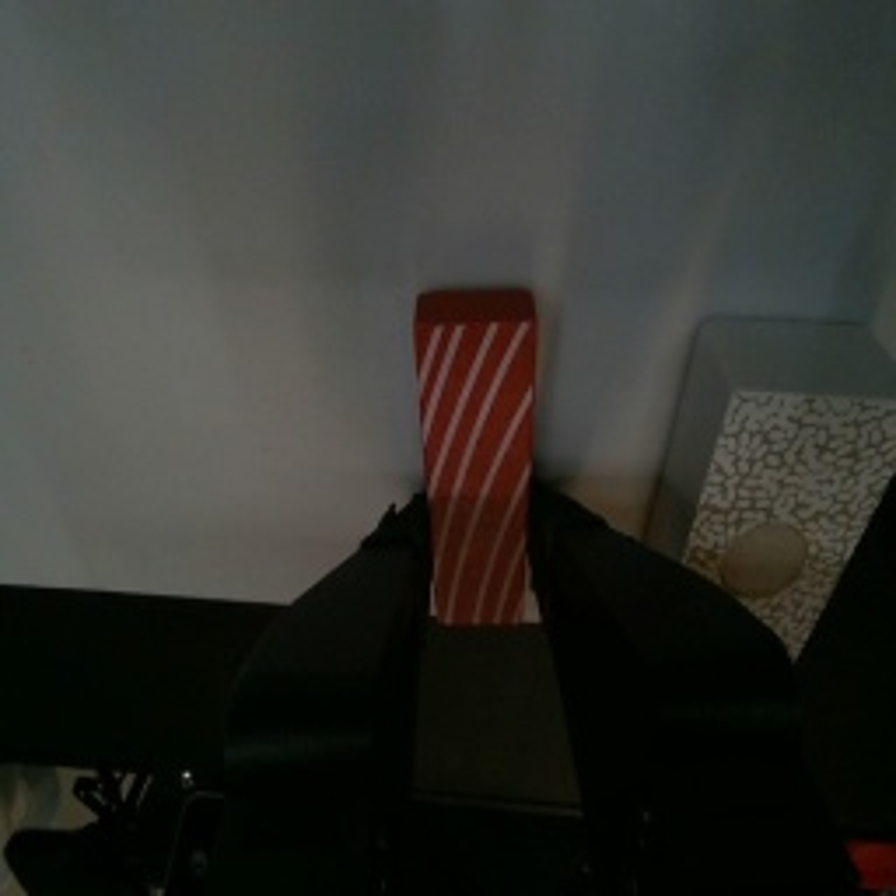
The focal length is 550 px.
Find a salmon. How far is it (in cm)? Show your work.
Position in the image: (481, 439)
Opposite edges: (425, 456), (530, 456)
Size in the image = 530 - 425 = 105 px
Real size ≈ 2.3 cm
Distance = focal length · real size / size in the image = 550 · 2.3 / 105 = 12.0 cm
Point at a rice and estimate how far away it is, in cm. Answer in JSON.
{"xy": [785, 484], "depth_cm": 11.1}
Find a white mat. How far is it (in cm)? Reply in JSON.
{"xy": [316, 211], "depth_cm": 11.4}
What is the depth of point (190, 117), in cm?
10.8
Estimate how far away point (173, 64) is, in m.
0.104
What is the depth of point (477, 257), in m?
0.115
